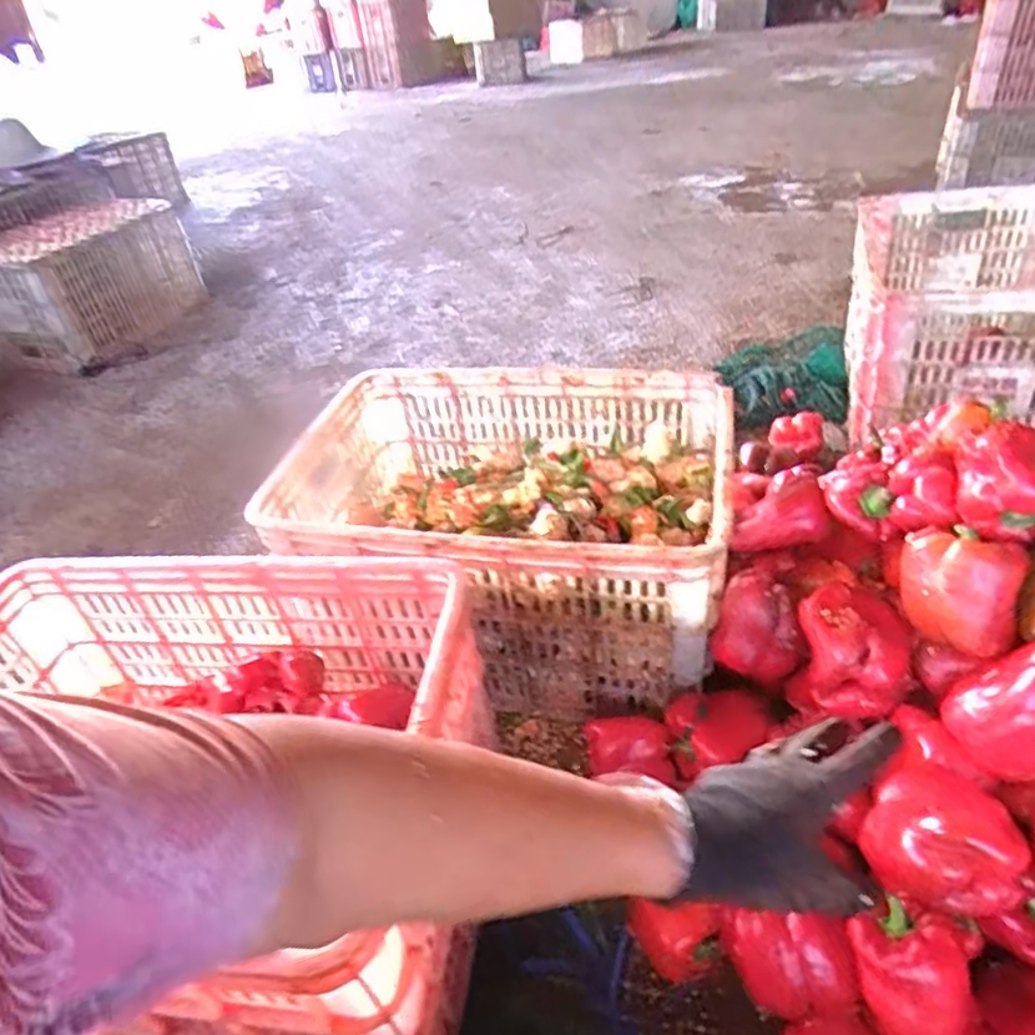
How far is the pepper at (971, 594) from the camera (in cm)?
60.4
